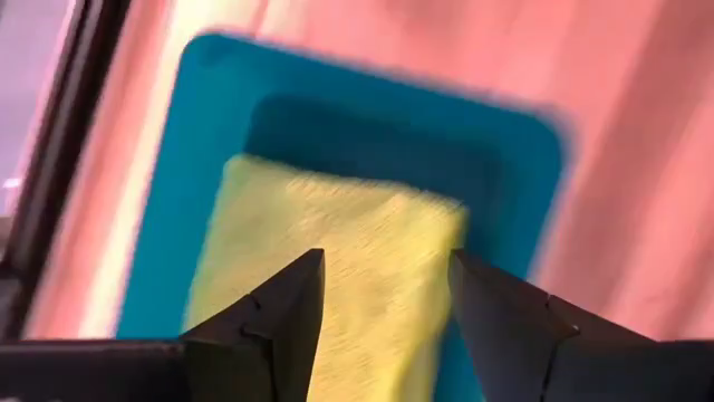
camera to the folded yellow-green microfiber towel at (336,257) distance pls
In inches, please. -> approx. 8.6 inches
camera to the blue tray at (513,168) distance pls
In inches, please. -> approx. 8.3 inches
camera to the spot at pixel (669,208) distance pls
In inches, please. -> approx. 8.2 inches
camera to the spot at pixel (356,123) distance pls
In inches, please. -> approx. 9.2 inches
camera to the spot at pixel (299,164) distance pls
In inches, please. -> approx. 9.4 inches
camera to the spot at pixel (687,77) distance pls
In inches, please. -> approx. 8.1 inches
